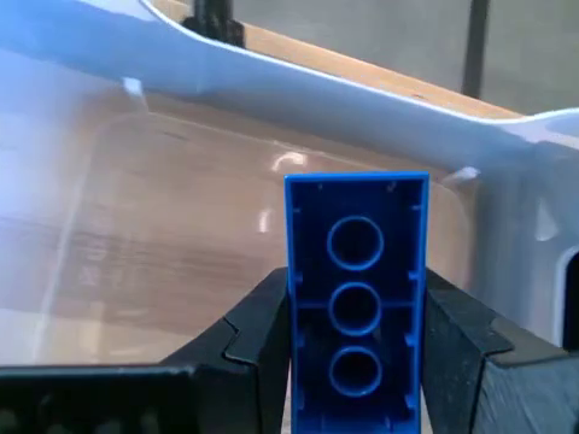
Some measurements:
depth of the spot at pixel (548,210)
16.6 cm

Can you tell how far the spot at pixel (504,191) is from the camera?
17.8 cm

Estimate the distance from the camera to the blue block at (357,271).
9.0 cm

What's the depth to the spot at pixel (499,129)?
13.6 cm

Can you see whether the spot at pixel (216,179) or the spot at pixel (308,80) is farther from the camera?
The spot at pixel (216,179)

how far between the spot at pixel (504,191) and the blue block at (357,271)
12.5 cm

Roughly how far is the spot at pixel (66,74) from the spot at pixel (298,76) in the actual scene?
10.1 cm

